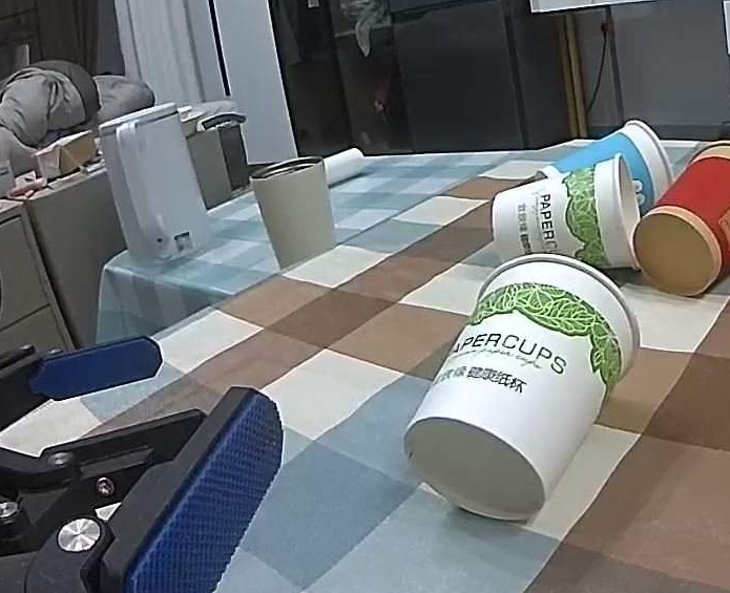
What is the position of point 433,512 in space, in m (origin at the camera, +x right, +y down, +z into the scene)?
(0.022, 0.081, 0.232)

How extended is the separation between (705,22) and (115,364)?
2267mm

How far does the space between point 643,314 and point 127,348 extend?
0.257 metres

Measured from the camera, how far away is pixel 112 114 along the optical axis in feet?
6.319

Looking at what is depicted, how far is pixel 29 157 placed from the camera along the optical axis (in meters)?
1.590

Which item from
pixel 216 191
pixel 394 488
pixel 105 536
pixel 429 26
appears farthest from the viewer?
pixel 429 26

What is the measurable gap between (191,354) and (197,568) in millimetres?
350

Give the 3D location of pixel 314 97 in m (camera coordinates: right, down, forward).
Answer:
(-0.265, -0.924, 2.955)

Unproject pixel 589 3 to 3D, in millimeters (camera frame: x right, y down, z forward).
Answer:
(655, -896, 1732)

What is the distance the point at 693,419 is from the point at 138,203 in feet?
2.902

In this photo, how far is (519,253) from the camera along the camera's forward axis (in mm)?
387

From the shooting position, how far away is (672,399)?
24.7 cm

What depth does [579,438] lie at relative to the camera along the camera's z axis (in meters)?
0.208

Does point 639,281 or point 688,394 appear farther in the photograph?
point 639,281

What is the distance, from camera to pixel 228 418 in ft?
0.341

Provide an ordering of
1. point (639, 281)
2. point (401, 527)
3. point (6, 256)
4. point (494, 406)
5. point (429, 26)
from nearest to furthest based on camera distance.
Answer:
point (494, 406), point (401, 527), point (639, 281), point (6, 256), point (429, 26)

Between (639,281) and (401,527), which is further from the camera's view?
(639,281)

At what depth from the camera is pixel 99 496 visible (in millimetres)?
155

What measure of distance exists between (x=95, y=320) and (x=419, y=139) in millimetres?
1589

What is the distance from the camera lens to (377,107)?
8.789ft

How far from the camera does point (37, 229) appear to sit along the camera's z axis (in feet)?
3.553

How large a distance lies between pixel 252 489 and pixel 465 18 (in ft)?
7.262

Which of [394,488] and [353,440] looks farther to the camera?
[353,440]
